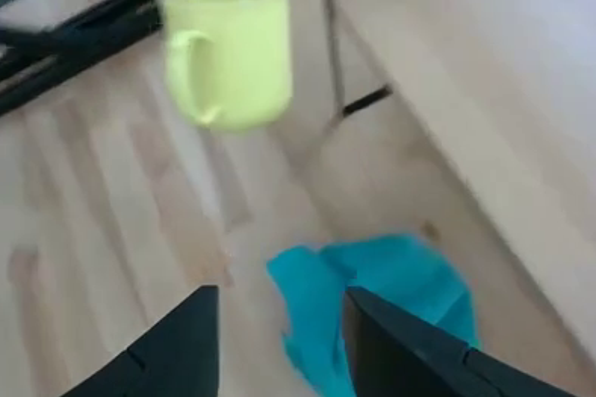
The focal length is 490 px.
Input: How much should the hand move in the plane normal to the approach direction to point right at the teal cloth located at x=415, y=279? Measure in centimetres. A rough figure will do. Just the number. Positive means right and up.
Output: 12, -11
